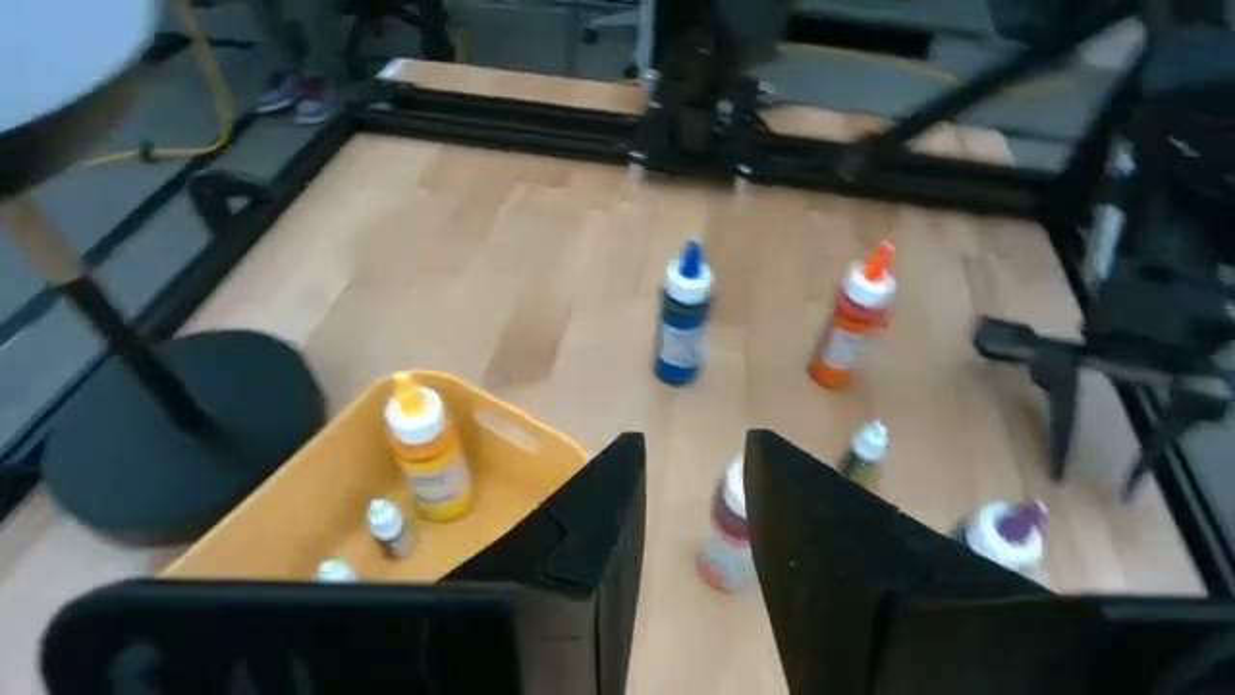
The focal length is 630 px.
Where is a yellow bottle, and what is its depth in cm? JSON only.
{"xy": [431, 460], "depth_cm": 32.7}
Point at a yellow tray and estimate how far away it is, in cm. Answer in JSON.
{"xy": [294, 528], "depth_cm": 32.3}
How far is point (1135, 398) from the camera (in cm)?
47.3
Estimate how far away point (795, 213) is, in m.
0.609
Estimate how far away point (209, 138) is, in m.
2.091
